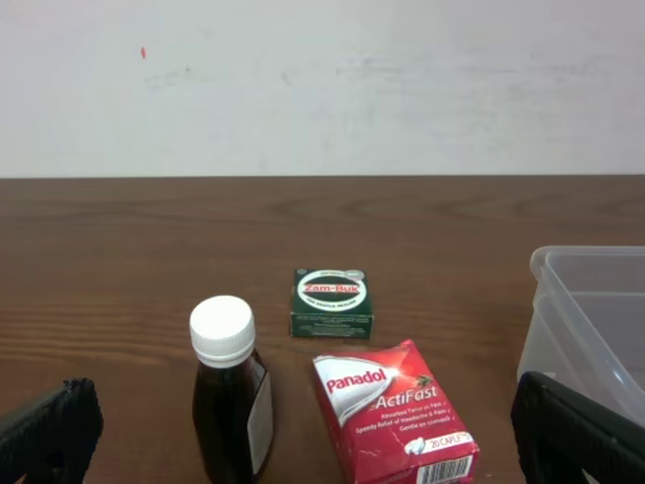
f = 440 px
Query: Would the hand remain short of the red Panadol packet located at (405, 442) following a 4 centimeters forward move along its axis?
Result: yep
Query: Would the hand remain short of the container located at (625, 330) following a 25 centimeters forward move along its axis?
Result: nope
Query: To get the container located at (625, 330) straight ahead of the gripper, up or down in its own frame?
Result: The gripper should go down.
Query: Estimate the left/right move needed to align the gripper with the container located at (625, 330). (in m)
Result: That's 0.212 meters right.
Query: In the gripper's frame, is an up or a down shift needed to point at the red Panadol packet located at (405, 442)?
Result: Move down.
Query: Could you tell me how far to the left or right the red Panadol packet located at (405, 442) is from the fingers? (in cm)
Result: 5.8 centimeters right, roughly.
